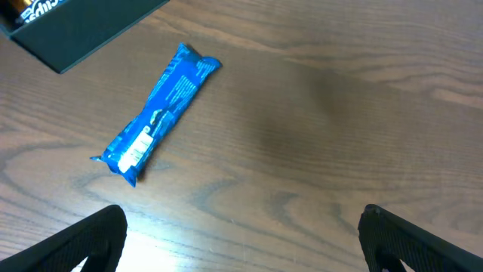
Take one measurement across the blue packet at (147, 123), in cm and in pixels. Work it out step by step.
Actual size ≈ 16.8 cm
Endpoints: (113, 171), (197, 53)
Size in pixels = sqrt((197 - 113)^2 + (171 - 53)^2) = 145 px
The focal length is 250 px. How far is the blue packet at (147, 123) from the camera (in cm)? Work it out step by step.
Depth = focal length * actual size / size in pixels = 250 * 16.8 / 145 = 29.0 cm
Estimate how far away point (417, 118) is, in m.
0.348
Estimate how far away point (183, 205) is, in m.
0.292
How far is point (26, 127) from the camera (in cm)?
29.4
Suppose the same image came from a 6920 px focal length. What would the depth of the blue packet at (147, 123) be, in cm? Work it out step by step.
Depth = focal length * actual size / size in pixels = 6920 * 16.8 / 145 = 801.8 cm
